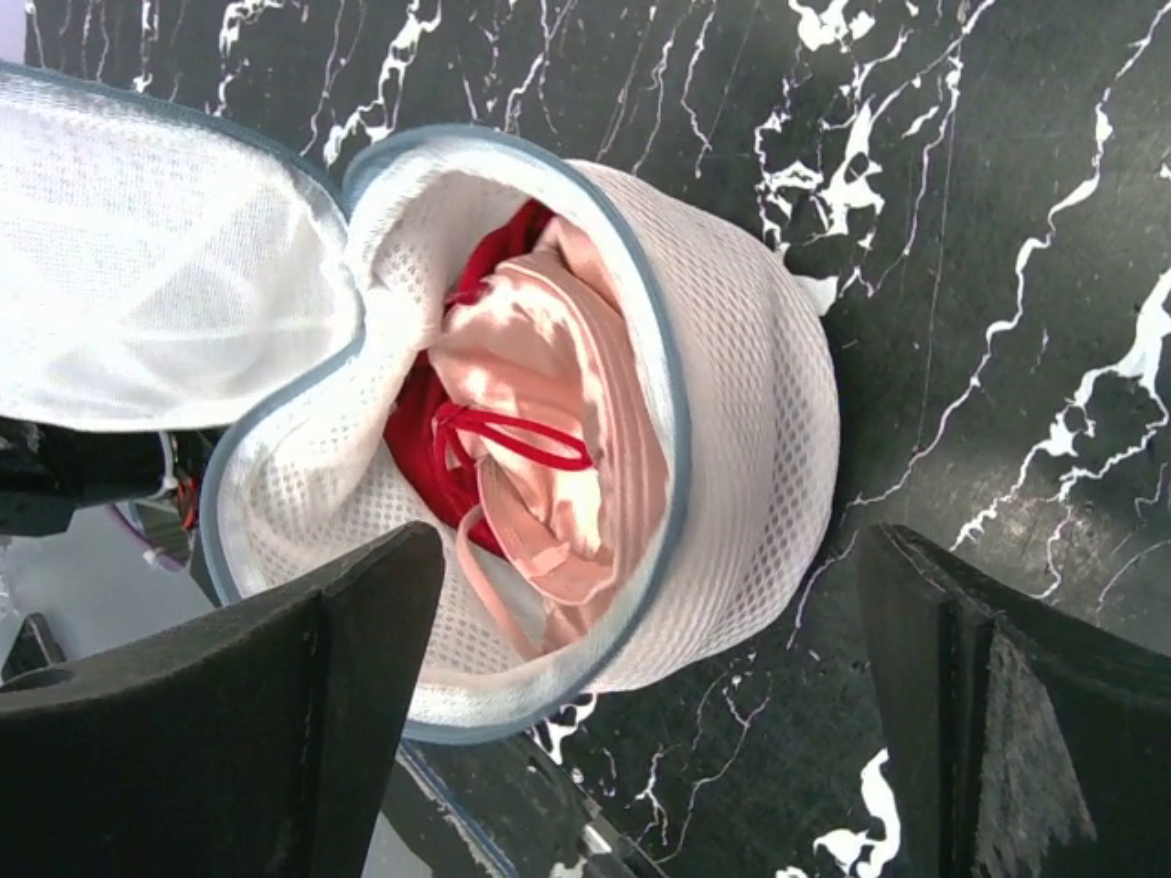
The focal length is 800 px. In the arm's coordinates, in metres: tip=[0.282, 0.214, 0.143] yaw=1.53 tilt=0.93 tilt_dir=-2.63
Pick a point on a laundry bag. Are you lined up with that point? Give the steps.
Laundry bag: pixel (158, 196)
Where the gripper would land if lowered vertically: (883, 459)
Offset right in the picture ≈ -0.126 m
Offset up in the picture ≈ 0.072 m
Picture right, in the arm's axes = (cos(yaw), sin(yaw)) = (cos(1.53), sin(1.53)) = (0.041, 0.999)
Picture up, in the arm's axes = (-sin(yaw), cos(yaw)) = (-0.999, 0.041)
Move = offset right * picture right + offset up * picture up = -0.126 * (0.041, 0.999) + 0.072 * (-0.999, 0.041) = (-0.077, -0.123) m
New position = tip + move = (0.282, 0.214) + (-0.077, -0.123) = (0.205, 0.091) m
Distance to move = sqrt((-0.077)^2 + (-0.123)^2) = 0.145 m
Lined up (within 0.02 m)? 0.145 >= 0.02, so no
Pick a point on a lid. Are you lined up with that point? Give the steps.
Lid: pixel (88, 319)
Where the gripper would land if lowered vertically: (883, 459)
Offset right in the picture ≈ -0.155 m
Offset up in the picture ≈ 0.044 m
Picture right, in the arm's axes = (cos(yaw), sin(yaw)) = (cos(1.53), sin(1.53)) = (0.041, 0.999)
Picture up, in the arm's axes = (-sin(yaw), cos(yaw)) = (-0.999, 0.041)
Move = offset right * picture right + offset up * picture up = -0.155 * (0.041, 0.999) + 0.044 * (-0.999, 0.041) = (-0.050, -0.153) m
New position = tip + move = (0.282, 0.214) + (-0.050, -0.153) = (0.232, 0.061) m
Distance to move = sqrt((-0.050)^2 + (-0.153)^2) = 0.161 m
Lined up (within 0.02 m)? 0.161 >= 0.02, so no
